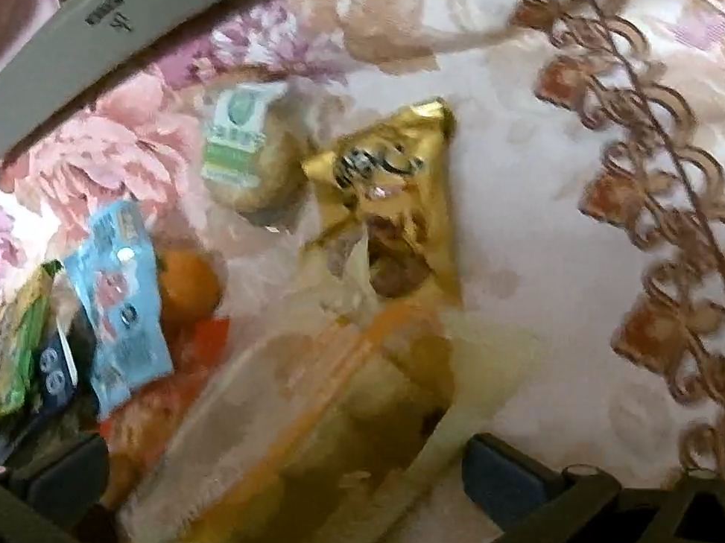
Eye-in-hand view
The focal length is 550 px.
**If a flashlight at the light-blue pouch were aimed straight at the gold packet at column 380, row 182, which way across the photo would its beam point, left or right? Return JSON.**
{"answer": "right"}

**After a quarter turn clockwise of the image, which of the gold packet at column 380, row 182 or the light-blue pouch lies closer to the left edge? Return JSON.**
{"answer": "the light-blue pouch"}

**If a robot correctly reported which side of the gold packet at column 380, row 182 the light-blue pouch is on, what did it report, left or right? Return JSON.**
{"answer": "left"}

